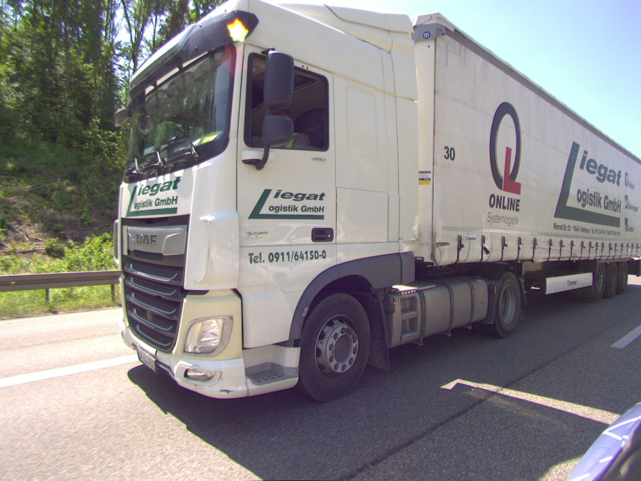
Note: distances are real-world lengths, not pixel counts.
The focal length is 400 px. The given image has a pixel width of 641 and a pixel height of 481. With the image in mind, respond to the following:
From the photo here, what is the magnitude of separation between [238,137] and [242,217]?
2.08 ft

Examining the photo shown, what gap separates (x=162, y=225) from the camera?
4.09m

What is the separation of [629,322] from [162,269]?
8.20 m

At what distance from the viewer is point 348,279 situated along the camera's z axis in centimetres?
447

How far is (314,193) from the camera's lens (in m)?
3.46

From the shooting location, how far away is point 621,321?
302 inches

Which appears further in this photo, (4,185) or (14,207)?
(4,185)

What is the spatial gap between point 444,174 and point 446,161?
17 cm

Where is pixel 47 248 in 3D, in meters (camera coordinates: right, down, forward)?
(-11.86, 0.34, 16.64)

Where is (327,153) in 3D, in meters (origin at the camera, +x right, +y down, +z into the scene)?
(0.06, -0.75, 3.57)

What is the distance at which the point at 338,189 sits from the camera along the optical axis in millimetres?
3648

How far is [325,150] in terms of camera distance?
151 inches

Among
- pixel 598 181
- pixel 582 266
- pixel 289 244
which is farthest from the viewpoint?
pixel 582 266

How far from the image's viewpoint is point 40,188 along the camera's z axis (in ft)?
71.2

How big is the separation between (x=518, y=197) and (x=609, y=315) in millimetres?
3872

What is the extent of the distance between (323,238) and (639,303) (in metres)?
9.95

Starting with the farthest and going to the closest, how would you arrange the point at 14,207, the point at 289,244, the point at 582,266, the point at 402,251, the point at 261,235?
the point at 14,207 → the point at 582,266 → the point at 402,251 → the point at 289,244 → the point at 261,235

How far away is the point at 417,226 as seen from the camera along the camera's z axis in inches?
177

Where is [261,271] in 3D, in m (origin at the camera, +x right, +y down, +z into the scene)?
(-0.46, 0.23, 3.05)

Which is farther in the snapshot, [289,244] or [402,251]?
[402,251]

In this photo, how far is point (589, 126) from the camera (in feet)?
29.0

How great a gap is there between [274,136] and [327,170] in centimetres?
61

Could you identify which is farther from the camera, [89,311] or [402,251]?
[89,311]
